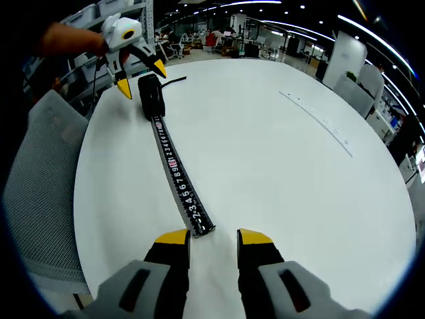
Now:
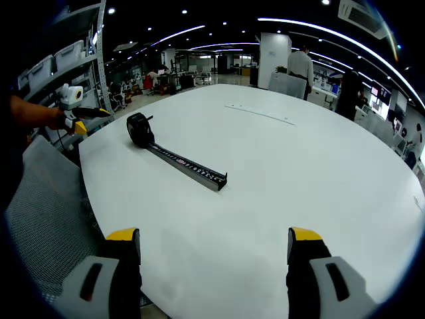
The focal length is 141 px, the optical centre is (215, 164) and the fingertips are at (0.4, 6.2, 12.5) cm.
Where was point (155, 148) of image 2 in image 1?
[157, 126]
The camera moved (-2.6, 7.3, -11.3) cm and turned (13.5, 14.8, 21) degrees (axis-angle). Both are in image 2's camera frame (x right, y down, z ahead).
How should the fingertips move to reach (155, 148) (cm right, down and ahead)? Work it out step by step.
Match in image 1: (157, 126)
Lens distortion: small
With the camera's turn undone = (157, 126) rotated by (-13.5, -14.8, -21) degrees = (105, 190)
Disparity in x = 105 - 155 = -50 px
Pixels from centre = 105 - 215 = -110 px
Depth = (focal length * move right - pixels from centre * move ahead) / disparity = (141 * (-2.6) - (-110) * (-11.3)) / (-50) = (-366.6 - 1243) / (-50) = -1609.6 / (-50) = 32.2 cm
Right of the camera: about -14.8 cm
Down from the camera: about -3.9 cm
From the fingertips = (right, down, depth) - fingertips = (-14.8, -3.9, 32.2) - (0.4, 6.2, 12.5) = (-15.2, -10.1, 19.7) cm
Between the fingers? no
